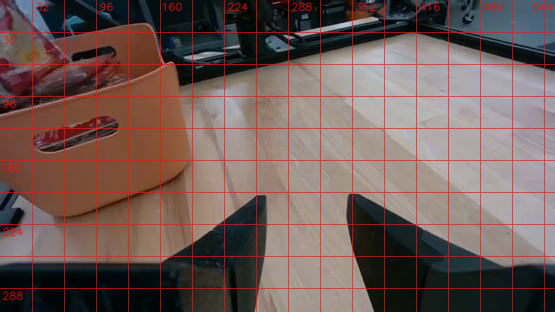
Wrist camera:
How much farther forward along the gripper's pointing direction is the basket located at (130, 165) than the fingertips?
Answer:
14.5 cm along the approach axis.
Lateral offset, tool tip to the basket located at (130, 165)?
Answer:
I'd say 14.9 cm left.
